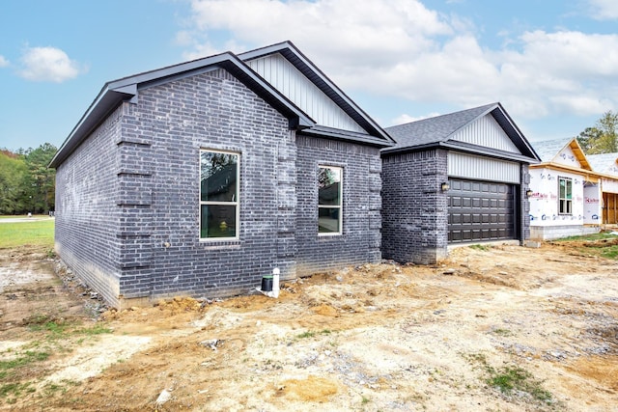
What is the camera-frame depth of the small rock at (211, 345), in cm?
518.8
